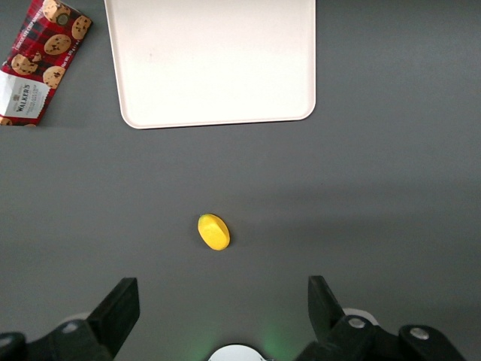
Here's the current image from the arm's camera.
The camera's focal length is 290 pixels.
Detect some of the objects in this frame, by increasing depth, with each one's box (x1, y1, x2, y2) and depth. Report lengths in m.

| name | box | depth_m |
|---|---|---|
| red cookie box | [0, 0, 92, 126] | 0.481 |
| white tray | [104, 0, 316, 129] | 0.549 |
| yellow oval object | [198, 214, 230, 250] | 0.593 |

